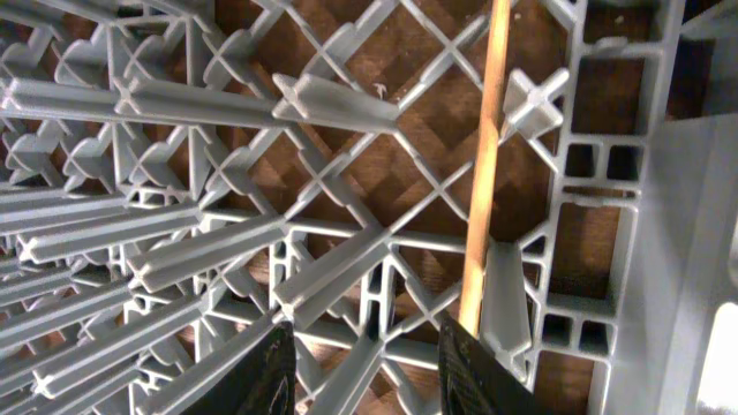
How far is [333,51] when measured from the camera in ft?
0.521

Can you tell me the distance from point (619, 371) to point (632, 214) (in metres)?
0.057

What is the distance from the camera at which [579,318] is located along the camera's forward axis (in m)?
0.144

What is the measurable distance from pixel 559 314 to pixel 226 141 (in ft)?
0.580

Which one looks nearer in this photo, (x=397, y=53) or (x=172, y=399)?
(x=172, y=399)

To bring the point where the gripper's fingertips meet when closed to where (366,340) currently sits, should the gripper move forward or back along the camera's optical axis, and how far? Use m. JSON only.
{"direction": "forward", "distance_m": 0.077}

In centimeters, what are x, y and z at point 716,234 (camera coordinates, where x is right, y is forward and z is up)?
(8.4, 9.0, -0.6)

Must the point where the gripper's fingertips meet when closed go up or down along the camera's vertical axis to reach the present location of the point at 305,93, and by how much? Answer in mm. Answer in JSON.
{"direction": "up", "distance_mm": 60}

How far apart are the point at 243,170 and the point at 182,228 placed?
0.142 feet

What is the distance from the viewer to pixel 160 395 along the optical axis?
0.428 ft

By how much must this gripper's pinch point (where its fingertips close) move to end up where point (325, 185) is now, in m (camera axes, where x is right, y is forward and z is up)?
(-0.018, 0.066, 0.044)

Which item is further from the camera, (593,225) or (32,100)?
(593,225)

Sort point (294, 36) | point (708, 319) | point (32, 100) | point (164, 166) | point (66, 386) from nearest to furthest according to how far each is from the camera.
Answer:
point (708, 319) → point (32, 100) → point (66, 386) → point (294, 36) → point (164, 166)

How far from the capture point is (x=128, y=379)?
228mm

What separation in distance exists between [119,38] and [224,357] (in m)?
0.180

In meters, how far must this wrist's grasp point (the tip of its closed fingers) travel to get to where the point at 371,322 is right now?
0.085

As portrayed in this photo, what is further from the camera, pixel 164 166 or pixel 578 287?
pixel 164 166

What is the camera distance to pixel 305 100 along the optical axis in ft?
0.285

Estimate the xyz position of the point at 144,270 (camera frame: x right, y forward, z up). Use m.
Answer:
(-0.068, 0.112, -0.019)

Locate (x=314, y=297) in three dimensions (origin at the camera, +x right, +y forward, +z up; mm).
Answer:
(-16, 104, -25)

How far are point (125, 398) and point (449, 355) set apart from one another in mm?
261

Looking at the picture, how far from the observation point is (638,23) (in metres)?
0.135

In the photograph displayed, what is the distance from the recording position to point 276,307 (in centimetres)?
19.0

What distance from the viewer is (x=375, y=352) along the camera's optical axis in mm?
168

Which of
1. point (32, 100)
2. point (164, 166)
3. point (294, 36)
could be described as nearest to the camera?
point (32, 100)

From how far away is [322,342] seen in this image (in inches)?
7.24

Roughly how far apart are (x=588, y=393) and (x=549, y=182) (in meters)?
0.094
